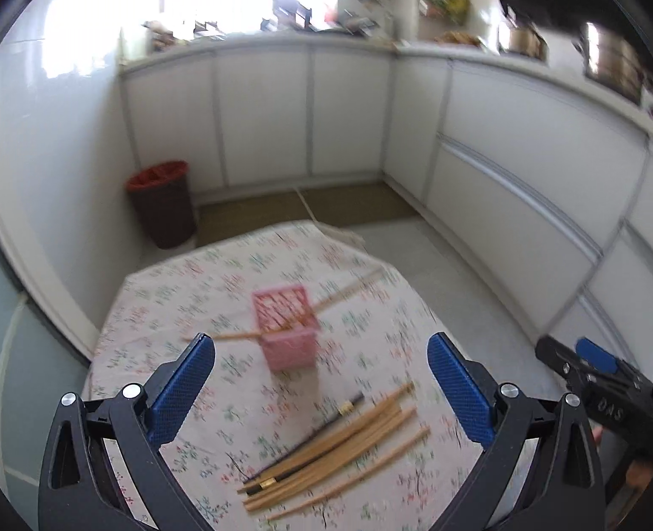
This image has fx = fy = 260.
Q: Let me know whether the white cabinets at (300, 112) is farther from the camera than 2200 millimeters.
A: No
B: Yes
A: A: No
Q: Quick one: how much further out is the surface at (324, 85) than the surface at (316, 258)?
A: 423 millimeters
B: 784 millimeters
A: A: 423 millimeters
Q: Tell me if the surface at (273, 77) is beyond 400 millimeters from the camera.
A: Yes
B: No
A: A: Yes
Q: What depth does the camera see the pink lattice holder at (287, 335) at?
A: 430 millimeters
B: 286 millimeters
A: B: 286 millimeters
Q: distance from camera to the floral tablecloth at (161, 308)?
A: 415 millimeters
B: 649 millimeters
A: A: 415 millimeters
